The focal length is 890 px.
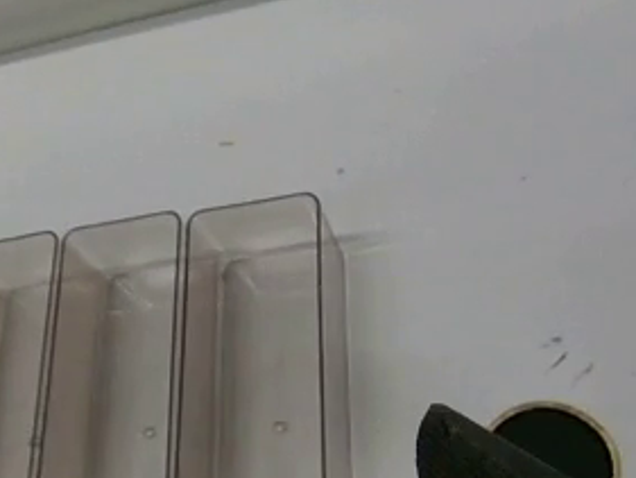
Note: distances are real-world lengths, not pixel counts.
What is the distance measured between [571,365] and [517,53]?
0.686 feet

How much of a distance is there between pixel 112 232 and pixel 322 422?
172 mm

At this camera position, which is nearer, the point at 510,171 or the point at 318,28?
the point at 510,171

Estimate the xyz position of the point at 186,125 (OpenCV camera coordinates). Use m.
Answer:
(-0.093, -0.079, 0.624)

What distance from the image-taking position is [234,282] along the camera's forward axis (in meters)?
0.552

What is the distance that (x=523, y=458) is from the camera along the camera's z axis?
11.5 cm

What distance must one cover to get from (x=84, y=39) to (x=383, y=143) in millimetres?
273

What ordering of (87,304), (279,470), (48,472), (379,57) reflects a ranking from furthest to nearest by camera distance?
(379,57)
(87,304)
(48,472)
(279,470)

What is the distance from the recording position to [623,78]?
1.818ft

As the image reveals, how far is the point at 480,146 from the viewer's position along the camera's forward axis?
556 millimetres

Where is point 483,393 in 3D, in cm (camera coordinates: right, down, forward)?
(8.6, 8.2, 48.0)

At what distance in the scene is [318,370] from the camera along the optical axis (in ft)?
1.673

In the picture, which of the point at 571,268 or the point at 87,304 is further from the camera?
the point at 87,304

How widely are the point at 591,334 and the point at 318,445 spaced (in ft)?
0.507

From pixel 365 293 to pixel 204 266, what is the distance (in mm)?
105

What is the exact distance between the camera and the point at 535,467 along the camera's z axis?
0.370 feet

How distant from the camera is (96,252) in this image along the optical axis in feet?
1.814

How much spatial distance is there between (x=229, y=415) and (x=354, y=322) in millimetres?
90

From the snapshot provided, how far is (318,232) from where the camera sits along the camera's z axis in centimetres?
49.9

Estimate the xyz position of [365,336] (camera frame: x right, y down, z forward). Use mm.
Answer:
(26, 56, 512)

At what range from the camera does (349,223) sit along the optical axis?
1.811 ft

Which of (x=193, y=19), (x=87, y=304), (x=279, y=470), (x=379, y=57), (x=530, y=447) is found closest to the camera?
(x=530, y=447)

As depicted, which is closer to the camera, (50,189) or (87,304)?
(87,304)
